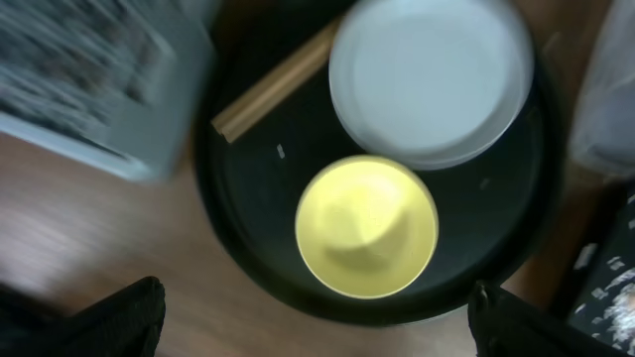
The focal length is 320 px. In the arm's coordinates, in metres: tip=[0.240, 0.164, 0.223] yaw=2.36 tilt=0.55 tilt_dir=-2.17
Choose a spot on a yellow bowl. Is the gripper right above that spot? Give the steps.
Yellow bowl: pixel (367, 221)
Where the gripper would land: (340, 239)
Offset right in the picture ~ 0.026 m
Offset up in the picture ~ 0.017 m
Picture right, in the arm's axes = (cos(yaw), sin(yaw)) = (cos(2.36), sin(2.36)) = (-0.710, 0.704)
Picture up, in the arm's axes = (-sin(yaw), cos(yaw)) = (-0.704, -0.710)
Move = offset right * picture right + offset up * picture up = 0.026 * (-0.710, 0.704) + 0.017 * (-0.704, -0.710) = (-0.030, 0.006) m
Goal = tip + move = (0.240, 0.164) + (-0.030, 0.006) = (0.210, 0.170) m
Distance to move = sqrt((-0.030)**2 + 0.006**2) = 0.031 m
Lined up (within 0.02 m)? 0.031 >= 0.02, so no
